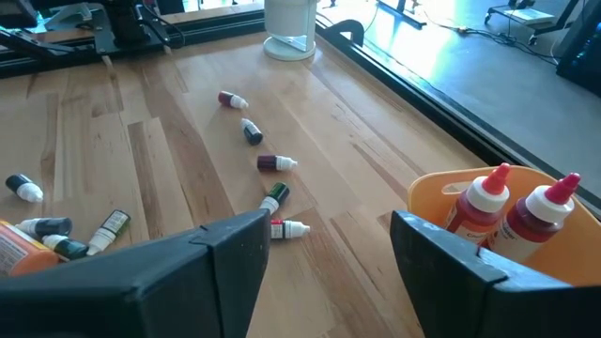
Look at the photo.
Distance from the end of the fingers to the orange bottle, please. Use inches. Answer in a sentence.
I'd put it at 11.6in.

Distance from the end of the fingers to the white cap @ x=486, y=202, please. Use inches. Answer in a sentence.
I'd put it at 7.2in.

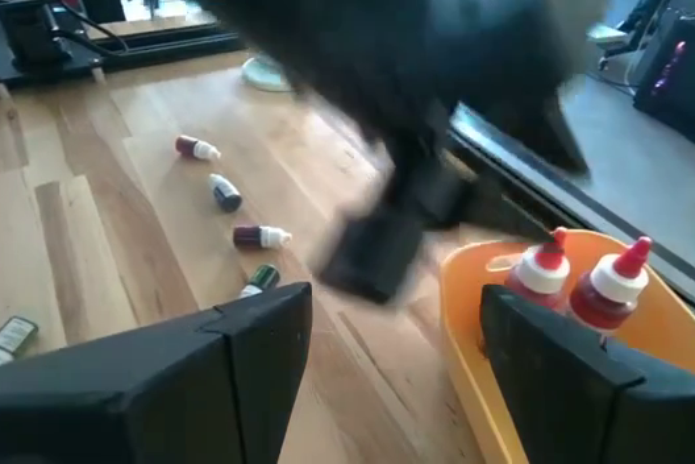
Distance from the end of the fingers to the bottle @ x=536, y=278, please. Use inches. Answer in a sentence.
I'd put it at 6.7in.

Distance from the end of the fingers to the white cap @ x=621, y=288, please. Use inches. Answer in a sentence.
I'd put it at 7.9in.

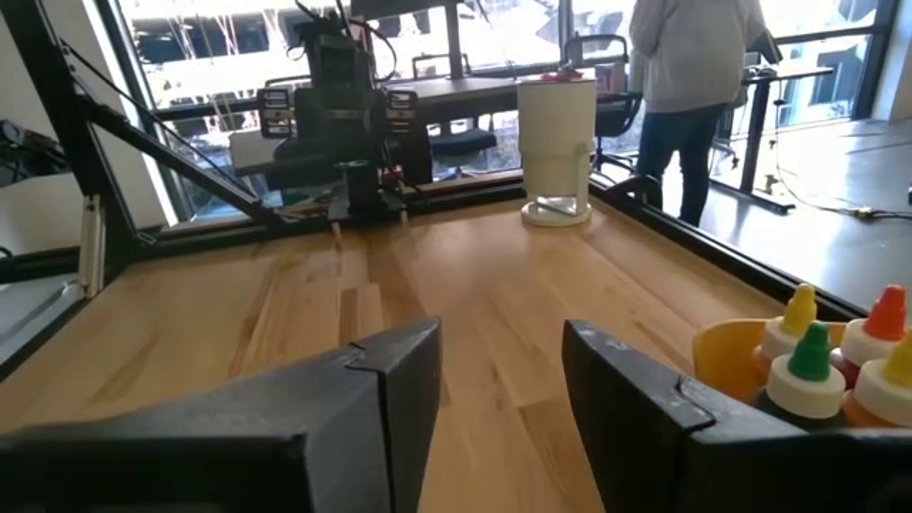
Distance from the end of the fingers to the bottle @ x=800, y=398, please. Use inches. Answer in a sentence.
I'd put it at 6.1in.

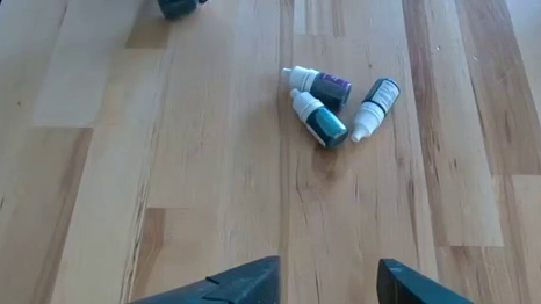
Distance from the end of the fingers to the white cap @ x=369, y=115, please. Use inches. Answer in a sentence.
I'd put it at 6.3in.

